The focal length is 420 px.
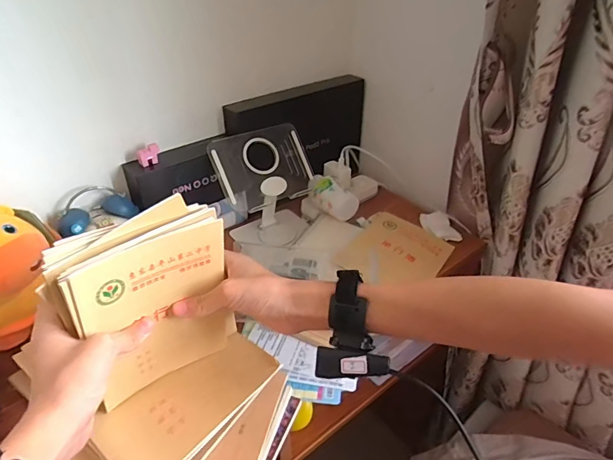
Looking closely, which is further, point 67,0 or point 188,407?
point 67,0

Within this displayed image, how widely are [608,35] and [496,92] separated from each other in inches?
5.59

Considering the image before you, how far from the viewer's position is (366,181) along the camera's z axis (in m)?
0.869

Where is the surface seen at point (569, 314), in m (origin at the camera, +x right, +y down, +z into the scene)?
(0.196, 0.063, 0.310)

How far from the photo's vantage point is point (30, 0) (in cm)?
85.5

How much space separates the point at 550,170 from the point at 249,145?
0.451 metres

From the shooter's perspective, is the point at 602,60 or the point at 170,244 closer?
the point at 170,244

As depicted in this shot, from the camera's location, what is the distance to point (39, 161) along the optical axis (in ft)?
3.006

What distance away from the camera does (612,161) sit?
0.492 m

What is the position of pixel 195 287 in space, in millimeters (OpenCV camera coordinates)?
(-116, 60, 432)

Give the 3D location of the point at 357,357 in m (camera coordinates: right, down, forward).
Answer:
(0.048, 0.121, 0.392)

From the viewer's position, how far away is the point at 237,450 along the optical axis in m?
0.428

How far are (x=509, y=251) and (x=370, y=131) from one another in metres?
0.430

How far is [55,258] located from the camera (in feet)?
1.116

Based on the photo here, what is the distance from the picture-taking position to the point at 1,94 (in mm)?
873

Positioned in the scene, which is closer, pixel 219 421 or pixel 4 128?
pixel 219 421

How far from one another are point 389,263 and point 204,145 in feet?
1.148

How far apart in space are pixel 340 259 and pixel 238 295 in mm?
269

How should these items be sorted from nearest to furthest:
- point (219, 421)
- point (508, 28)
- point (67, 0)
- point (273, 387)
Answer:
point (219, 421) → point (273, 387) → point (508, 28) → point (67, 0)

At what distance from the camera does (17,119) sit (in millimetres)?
900

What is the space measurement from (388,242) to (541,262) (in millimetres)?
228

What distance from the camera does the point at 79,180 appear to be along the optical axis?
0.961 m

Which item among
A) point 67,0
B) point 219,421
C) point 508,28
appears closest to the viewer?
point 219,421
